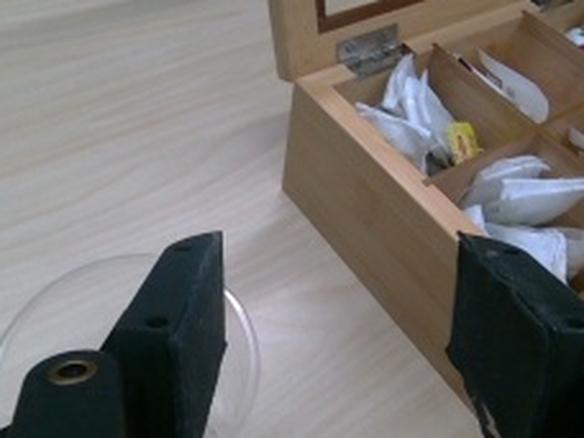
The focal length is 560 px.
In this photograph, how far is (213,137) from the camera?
1.116 feet

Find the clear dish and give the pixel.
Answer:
(65, 324)

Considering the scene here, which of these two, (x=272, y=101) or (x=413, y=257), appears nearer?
(x=413, y=257)

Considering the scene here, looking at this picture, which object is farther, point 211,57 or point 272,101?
point 211,57

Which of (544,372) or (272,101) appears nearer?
(544,372)

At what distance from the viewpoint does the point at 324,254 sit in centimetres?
29.0

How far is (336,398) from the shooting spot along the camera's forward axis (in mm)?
241

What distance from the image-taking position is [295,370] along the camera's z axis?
24.8 cm

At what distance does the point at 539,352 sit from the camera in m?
0.074

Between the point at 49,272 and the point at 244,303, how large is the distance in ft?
0.316

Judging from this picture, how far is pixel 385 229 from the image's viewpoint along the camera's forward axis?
0.801 feet

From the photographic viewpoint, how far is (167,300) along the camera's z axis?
81 millimetres

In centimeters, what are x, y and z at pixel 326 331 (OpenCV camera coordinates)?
(1.6, 5.4, 26.1)

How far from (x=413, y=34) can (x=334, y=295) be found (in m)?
0.140

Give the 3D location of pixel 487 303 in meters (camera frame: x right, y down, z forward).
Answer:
(0.032, 0.014, 0.090)

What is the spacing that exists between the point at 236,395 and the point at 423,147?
0.444 ft

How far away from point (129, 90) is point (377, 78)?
6.74 inches

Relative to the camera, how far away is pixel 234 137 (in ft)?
1.121
